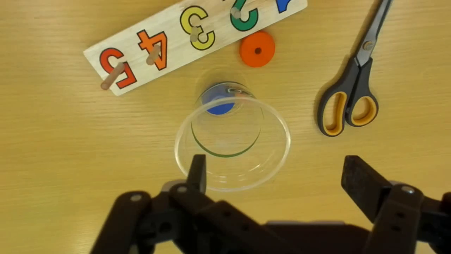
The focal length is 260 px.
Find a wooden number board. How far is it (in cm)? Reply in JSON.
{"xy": [165, 29], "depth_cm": 24.6}
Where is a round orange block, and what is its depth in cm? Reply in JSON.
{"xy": [257, 48], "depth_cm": 27.0}
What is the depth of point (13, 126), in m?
0.302
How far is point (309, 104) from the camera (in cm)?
32.0
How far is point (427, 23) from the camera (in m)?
0.274
